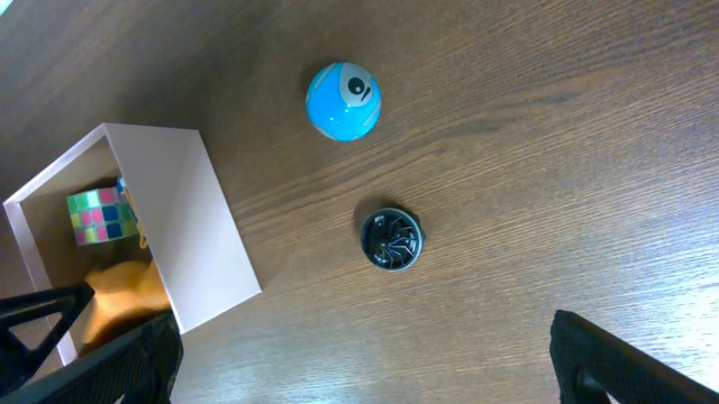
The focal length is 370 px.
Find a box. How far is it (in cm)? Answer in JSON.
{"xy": [158, 157], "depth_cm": 33.4}
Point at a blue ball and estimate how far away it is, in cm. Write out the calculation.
Location: (343, 100)
Endpoints: (316, 129), (370, 75)
Apparent size = √((370 - 316)² + (129 - 75)²) = 76 px
Physical size ≈ 5.7 cm
Depth = focal length × physical size / apparent size = 370 × 5.7 / 76 = 27.8 cm
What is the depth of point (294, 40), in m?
0.34
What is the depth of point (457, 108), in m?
0.29
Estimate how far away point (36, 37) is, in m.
0.49
